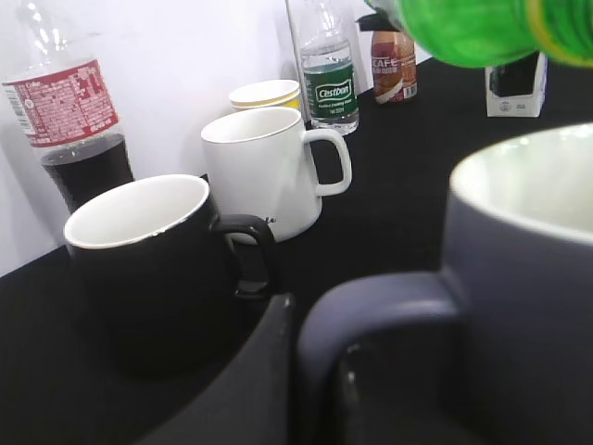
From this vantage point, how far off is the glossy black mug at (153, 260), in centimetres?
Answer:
around 22 centimetres
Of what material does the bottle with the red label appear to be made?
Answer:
The bottle appears to be made of clear plastic.
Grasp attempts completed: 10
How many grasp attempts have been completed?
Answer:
10 grasp attempts
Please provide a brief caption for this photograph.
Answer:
Mugs and drinks on a dark tabletop
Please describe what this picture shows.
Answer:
The picture shows several mugs on a dark surface, with drink bottles and other small items standing behind them near a pale wall.
